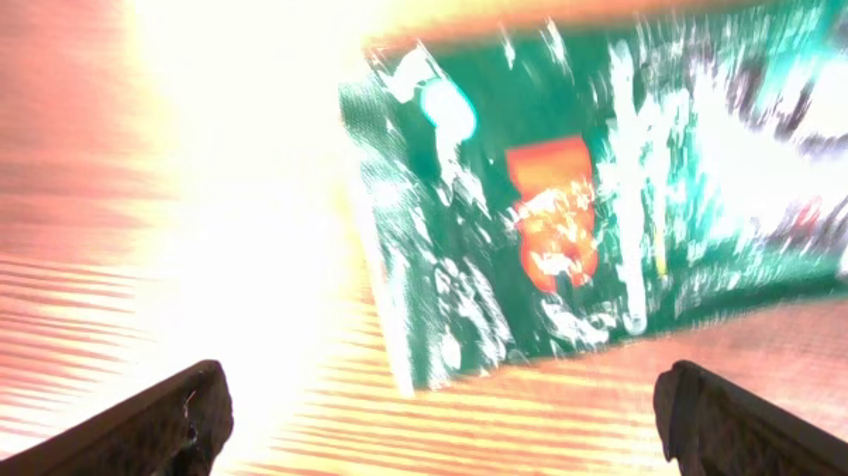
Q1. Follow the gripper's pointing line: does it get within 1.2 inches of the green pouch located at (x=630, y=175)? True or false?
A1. False

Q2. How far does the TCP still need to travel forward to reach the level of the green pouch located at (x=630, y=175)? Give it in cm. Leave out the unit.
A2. 9.4

